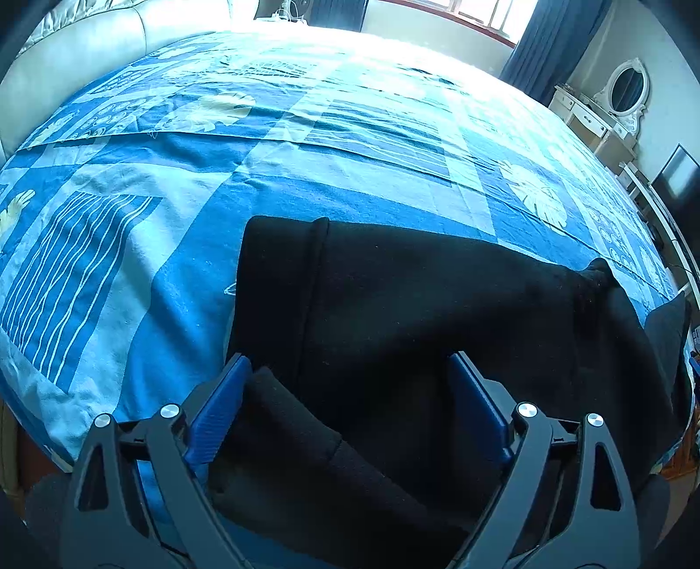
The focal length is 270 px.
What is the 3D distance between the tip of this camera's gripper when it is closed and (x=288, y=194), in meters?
0.117

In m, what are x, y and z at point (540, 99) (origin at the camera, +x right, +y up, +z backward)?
(2.140, 2.060, -1.901)

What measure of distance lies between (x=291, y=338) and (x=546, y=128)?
983mm

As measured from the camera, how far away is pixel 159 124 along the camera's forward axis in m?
0.225

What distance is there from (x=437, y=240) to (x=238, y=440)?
0.136 meters

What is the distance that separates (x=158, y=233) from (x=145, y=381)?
0.314 ft

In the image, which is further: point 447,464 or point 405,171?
point 405,171

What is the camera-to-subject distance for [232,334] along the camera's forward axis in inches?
4.40

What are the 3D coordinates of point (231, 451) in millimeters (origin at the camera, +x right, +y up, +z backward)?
(-49, -70, -88)

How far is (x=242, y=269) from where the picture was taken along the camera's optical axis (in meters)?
0.116

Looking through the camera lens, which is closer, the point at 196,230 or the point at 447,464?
the point at 447,464

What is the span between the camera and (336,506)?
0.074 metres

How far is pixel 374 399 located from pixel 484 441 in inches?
1.92

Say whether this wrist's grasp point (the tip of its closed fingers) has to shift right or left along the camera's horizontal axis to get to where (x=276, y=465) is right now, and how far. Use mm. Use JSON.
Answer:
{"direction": "left", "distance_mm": 28}

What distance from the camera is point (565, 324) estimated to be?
0.436 ft

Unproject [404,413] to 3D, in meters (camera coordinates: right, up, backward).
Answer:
(0.023, -0.055, -0.103)

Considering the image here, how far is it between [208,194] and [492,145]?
38.0 centimetres

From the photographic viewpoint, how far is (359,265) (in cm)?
12.1

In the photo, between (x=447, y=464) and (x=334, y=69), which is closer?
(x=447, y=464)

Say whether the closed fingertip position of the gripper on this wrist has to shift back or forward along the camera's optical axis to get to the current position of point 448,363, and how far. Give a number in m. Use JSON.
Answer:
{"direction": "back", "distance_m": 0.022}

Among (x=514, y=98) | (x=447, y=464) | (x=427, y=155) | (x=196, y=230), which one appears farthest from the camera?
(x=514, y=98)

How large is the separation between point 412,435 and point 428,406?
0.015 meters

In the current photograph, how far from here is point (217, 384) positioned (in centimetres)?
8.2

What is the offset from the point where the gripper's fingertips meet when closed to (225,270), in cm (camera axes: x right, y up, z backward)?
(-6.9, 4.2, -1.0)

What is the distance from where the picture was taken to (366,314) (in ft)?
0.370

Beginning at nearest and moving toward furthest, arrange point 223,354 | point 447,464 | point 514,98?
point 447,464, point 223,354, point 514,98

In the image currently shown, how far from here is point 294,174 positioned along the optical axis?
0.641 ft
